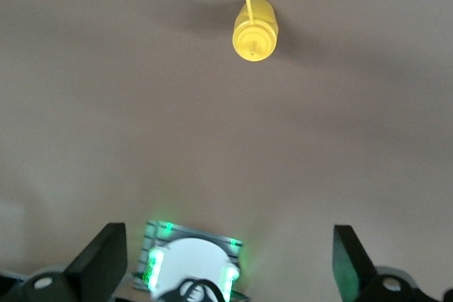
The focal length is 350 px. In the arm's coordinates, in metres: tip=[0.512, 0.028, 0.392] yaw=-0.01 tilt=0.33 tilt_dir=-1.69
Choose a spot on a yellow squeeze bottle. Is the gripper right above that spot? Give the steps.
Yellow squeeze bottle: at (255, 38)
Going straight down, the gripper lands at: (255, 30)
Gap right in the image ~ 0.004 m
Gap up in the image ~ 0.028 m, after correcting for the viewing angle (in raw pixels, the point is below the landing spot)
Image right, in the arm's axes = (cos(yaw), sin(yaw)) = (cos(-0.01), sin(-0.01)) = (1.000, -0.010)
Image up, in the arm's axes = (-sin(yaw), cos(yaw)) = (0.010, 1.000)
Move = gap right * image right + gap up * image up = 0.004 * (1.000, -0.010) + 0.028 * (0.010, 1.000) = (0.004, 0.028) m
Target = tip + move = (0.512, 0.028) + (0.004, 0.028) = (0.516, 0.056) m
Length of the move = sqrt(0.004**2 + 0.028**2) = 0.028 m
Lined up (within 0.02 m)? 0.028 >= 0.02, so no
